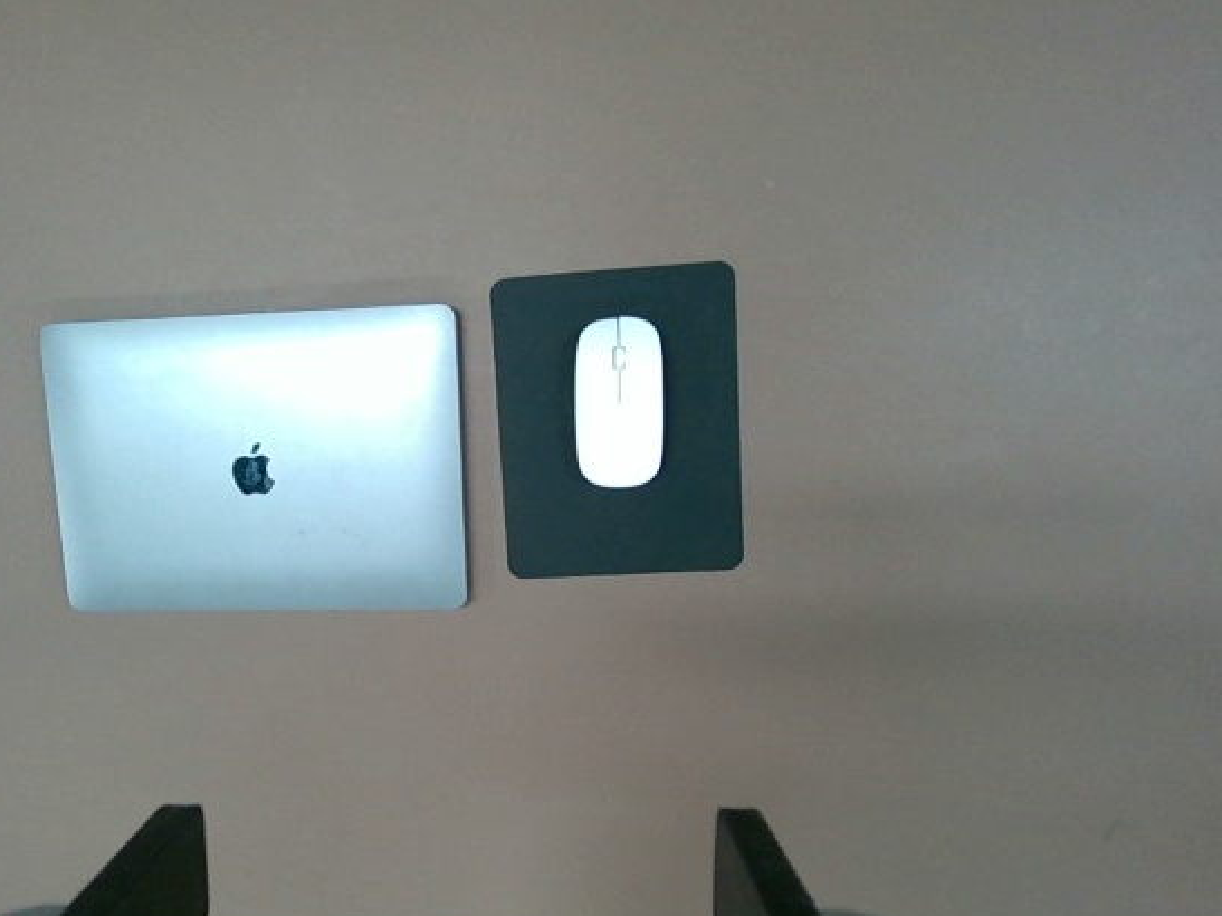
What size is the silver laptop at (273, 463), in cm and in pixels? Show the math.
Real span ≈ 30.4 cm
Endpoints: (54, 473), (461, 455)
Span in the image = √((461 - 54)² + (473 - 455)²) = 407 px
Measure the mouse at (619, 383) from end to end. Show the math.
Real span ≈ 11.5 cm
Endpoints: (619, 318), (619, 488)
Span in the image = 488 - 318 = 170 px
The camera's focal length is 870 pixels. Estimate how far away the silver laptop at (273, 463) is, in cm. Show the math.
Distance from the camera = focal length × real span / span in the image = 870 × 30.4 / 407 = 65.0 cm
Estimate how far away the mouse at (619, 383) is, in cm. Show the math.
Distance from the camera = focal length × real span / span in the image = 870 × 11.5 / 170 = 58.9 cm
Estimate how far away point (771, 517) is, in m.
0.595
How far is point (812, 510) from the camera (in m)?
0.592
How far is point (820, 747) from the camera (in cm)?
61.5
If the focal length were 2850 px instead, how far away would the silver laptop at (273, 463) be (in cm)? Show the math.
Distance from the camera = focal length × real span / span in the image = 2850 × 30.4 / 407 = 212.9 cm
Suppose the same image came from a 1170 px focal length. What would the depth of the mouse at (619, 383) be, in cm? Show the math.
Distance from the camera = focal length × real span / span in the image = 1170 × 11.5 / 170 = 79.1 cm
